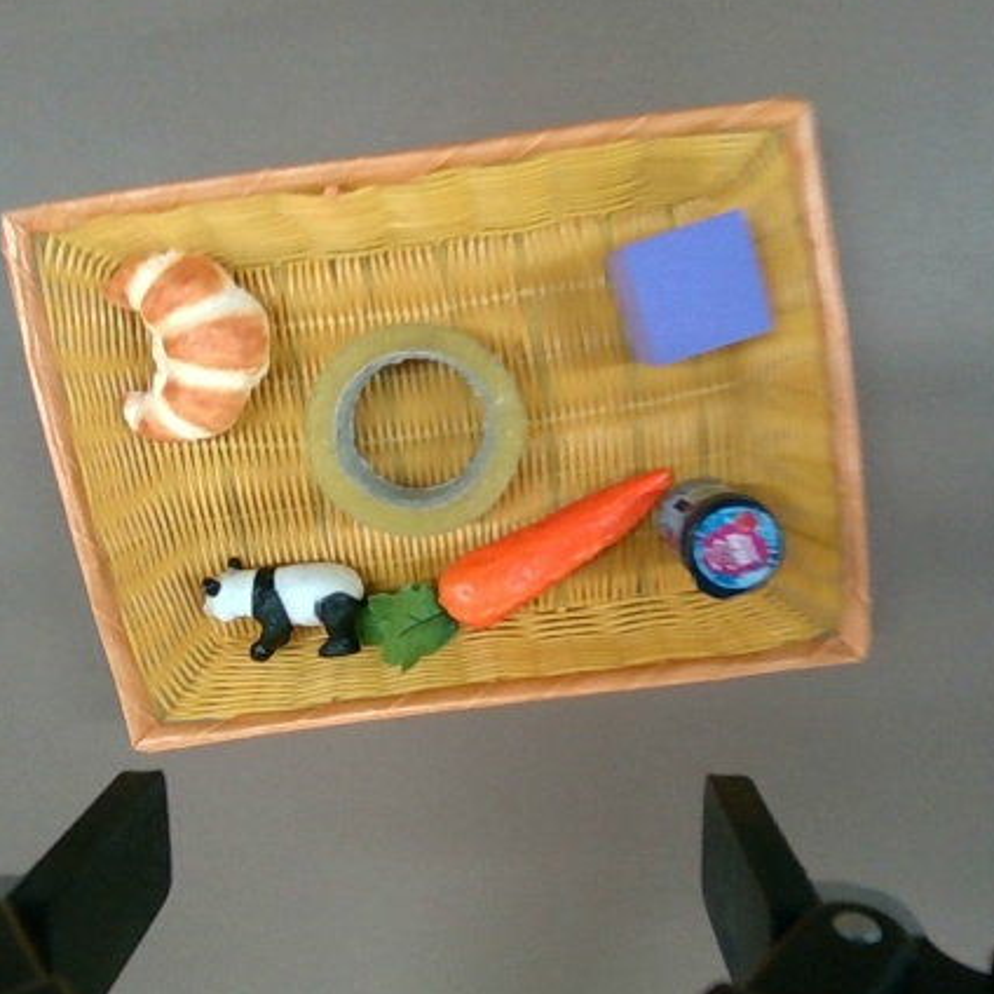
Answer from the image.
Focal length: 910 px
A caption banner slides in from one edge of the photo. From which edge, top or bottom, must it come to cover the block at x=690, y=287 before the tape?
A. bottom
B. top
B
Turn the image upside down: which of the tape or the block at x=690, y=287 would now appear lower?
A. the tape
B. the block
B
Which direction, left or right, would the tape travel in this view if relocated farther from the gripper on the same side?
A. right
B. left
B
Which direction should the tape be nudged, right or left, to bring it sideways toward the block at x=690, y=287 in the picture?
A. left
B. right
B
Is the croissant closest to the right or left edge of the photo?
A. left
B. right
A
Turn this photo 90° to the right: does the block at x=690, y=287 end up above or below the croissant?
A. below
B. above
A
